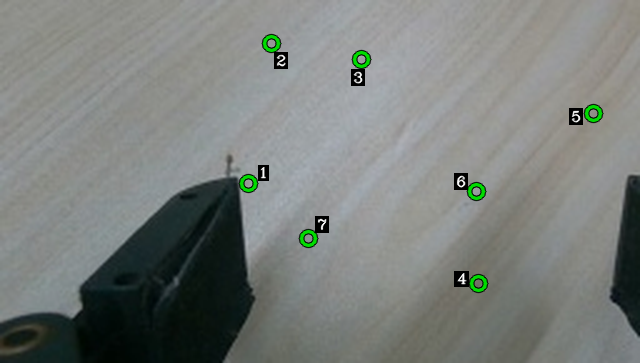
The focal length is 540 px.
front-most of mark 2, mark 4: mark 4
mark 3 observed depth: 0.136 m
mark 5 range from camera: 0.129 m
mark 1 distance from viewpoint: 0.125 m
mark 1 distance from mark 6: 0.052 m
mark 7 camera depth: 0.119 m
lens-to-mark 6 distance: 0.123 m
